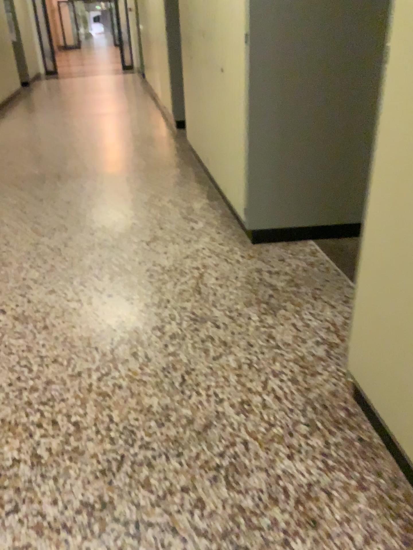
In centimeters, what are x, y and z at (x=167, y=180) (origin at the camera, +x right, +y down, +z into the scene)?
(-34, -79, 411)

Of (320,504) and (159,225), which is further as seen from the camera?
(159,225)

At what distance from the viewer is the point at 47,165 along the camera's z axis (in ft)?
15.5

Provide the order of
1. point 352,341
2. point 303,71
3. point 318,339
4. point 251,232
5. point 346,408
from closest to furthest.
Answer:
point 352,341 < point 346,408 < point 318,339 < point 303,71 < point 251,232

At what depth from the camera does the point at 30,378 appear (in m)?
1.91

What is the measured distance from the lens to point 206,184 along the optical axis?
12.8ft

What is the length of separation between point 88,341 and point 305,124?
1.62 meters

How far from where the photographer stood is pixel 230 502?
4.48 ft

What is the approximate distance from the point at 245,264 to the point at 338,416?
1195mm

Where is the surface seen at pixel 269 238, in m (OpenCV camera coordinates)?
(0.39, -0.19, 2.88)

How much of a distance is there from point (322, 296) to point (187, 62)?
2.86m

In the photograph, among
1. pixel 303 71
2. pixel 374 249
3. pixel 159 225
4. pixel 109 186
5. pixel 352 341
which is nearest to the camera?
pixel 374 249

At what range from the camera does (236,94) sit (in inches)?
103

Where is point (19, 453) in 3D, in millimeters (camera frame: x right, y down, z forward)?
(-637, 631, 1580)

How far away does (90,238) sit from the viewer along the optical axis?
311 cm

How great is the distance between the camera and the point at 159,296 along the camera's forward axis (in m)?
2.41

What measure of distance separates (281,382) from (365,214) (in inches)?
30.1

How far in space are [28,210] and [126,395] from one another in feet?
7.79

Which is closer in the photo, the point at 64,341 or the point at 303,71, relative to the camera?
the point at 64,341

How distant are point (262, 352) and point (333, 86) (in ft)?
4.84

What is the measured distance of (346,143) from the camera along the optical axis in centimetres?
260

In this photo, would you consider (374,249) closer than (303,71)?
Yes

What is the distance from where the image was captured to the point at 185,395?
1.77 meters
